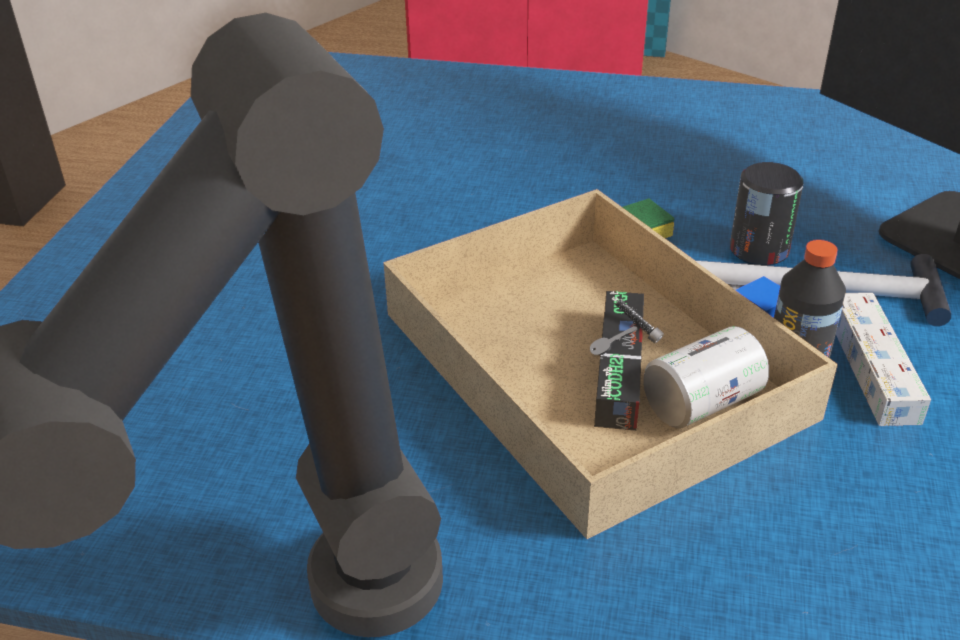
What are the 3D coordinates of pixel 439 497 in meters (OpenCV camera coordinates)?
(-0.039, 0.170, 0.990)

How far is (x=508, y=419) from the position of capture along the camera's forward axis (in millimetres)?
1012

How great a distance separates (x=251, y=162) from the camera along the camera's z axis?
1.884 ft

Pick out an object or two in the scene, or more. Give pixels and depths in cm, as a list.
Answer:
- can (766, 213): 123.6 cm

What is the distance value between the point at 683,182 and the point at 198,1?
2.753 metres

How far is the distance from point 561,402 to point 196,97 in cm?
57.5

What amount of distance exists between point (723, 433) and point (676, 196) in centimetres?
52.6

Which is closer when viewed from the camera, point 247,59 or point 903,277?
point 247,59

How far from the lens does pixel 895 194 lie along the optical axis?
4.645ft

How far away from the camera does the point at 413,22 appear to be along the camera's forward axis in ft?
8.565

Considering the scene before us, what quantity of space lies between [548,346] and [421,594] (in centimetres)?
38.3

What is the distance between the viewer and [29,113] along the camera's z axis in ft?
9.724

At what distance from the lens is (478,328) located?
119.1cm

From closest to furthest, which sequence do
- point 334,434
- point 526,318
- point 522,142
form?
1. point 334,434
2. point 526,318
3. point 522,142

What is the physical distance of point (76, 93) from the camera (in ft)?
11.370

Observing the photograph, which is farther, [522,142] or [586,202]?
[522,142]

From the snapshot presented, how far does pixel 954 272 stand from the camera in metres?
1.257

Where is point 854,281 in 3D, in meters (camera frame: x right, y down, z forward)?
(0.443, -0.046, 1.220)
